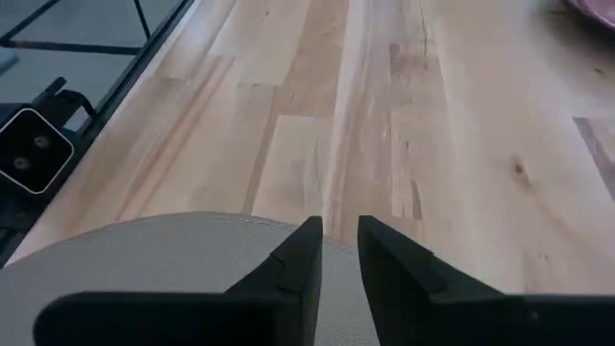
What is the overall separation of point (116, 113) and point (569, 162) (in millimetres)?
345

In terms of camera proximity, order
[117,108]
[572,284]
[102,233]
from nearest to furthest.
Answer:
[572,284]
[102,233]
[117,108]

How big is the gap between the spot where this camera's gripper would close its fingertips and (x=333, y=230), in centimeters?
8.1

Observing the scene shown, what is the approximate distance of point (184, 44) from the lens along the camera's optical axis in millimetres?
317

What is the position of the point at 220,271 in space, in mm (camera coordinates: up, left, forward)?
(-55, 50, 175)

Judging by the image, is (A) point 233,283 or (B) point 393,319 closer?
(B) point 393,319

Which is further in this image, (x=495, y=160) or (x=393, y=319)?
(x=495, y=160)

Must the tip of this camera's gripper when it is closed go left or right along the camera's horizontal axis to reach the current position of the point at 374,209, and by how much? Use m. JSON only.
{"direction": "right", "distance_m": 0.030}

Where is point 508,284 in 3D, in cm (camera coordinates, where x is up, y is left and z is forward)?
(-5.9, -10.7, 16.4)

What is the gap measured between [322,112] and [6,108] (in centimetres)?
20.5

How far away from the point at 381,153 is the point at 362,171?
22 mm

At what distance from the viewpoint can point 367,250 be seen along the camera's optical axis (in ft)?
0.294

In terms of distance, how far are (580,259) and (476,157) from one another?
0.082 metres

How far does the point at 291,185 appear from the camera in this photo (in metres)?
0.209

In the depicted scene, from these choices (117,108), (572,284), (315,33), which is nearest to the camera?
(572,284)

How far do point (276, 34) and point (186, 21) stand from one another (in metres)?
0.109

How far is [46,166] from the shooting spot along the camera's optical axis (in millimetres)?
202

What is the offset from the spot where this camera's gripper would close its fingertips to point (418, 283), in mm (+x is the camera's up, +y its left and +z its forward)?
(-3, -11, -48)

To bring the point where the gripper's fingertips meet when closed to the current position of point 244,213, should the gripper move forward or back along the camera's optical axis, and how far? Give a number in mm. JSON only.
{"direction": "forward", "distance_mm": 89}

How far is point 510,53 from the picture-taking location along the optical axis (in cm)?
28.1

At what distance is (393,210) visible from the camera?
19.4cm

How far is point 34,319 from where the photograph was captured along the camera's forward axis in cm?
16.5

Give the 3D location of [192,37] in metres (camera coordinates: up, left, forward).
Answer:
(0.143, 0.122, 0.324)

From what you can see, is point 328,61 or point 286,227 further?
point 328,61

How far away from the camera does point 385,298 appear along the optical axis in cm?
7.7

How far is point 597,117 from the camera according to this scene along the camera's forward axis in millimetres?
229
